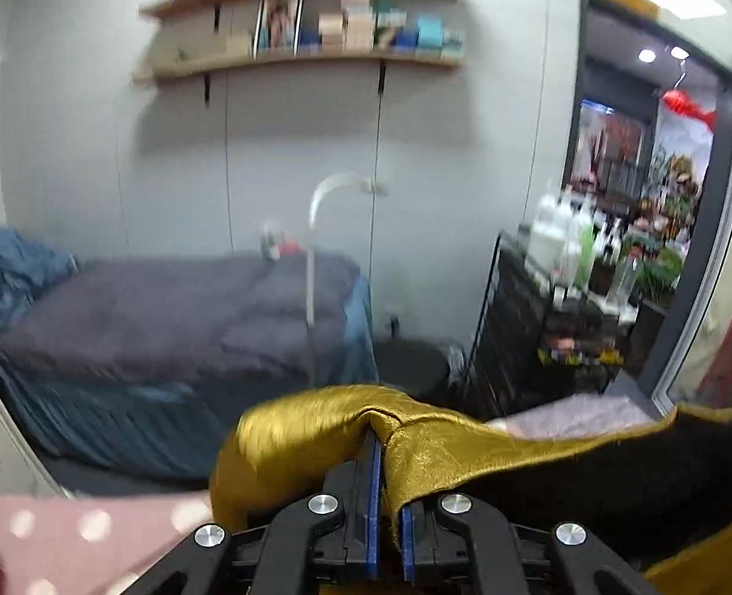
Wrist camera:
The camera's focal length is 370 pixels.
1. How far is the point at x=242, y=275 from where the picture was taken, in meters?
Close to 1.305 m.
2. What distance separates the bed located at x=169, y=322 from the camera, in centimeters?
It's roughly 108.6 cm from the lens.
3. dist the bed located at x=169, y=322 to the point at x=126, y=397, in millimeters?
Looks like 334 mm.
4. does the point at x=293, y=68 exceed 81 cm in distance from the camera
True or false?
True.
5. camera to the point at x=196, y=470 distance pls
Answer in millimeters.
1154 mm from the camera.
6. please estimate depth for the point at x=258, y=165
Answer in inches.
About 58.4 in.
